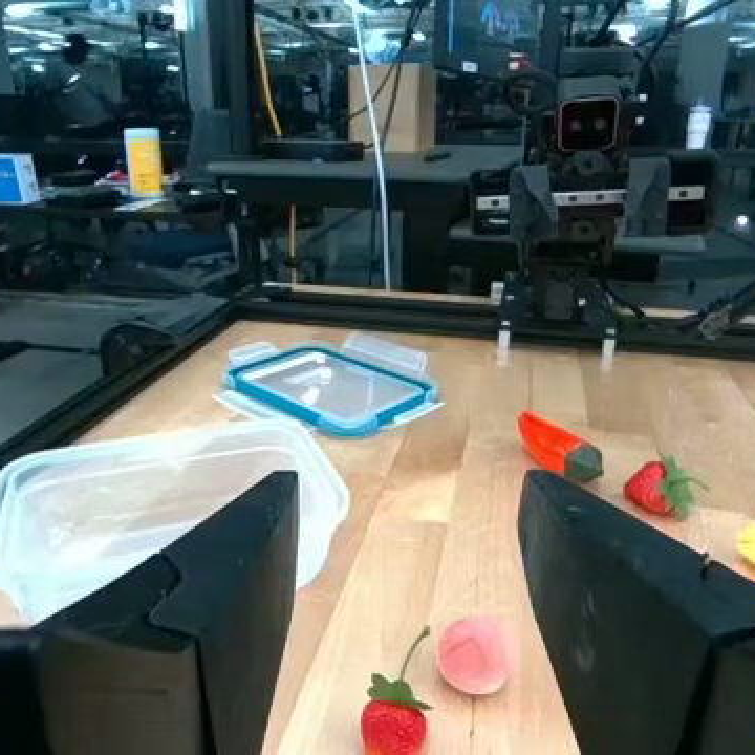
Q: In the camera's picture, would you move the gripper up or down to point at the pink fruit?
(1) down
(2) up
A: (1) down
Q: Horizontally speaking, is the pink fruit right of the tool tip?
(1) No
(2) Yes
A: (2) Yes
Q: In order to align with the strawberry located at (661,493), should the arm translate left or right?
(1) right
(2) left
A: (1) right
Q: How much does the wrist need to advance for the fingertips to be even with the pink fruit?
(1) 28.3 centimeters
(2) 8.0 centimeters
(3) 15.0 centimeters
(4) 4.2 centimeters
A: (3) 15.0 centimeters
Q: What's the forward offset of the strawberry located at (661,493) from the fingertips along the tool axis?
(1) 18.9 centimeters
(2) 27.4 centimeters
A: (2) 27.4 centimeters
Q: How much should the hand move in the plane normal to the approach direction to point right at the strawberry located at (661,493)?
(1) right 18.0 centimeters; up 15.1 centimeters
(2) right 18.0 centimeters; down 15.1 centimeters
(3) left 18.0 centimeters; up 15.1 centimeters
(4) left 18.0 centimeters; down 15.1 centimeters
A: (2) right 18.0 centimeters; down 15.1 centimeters
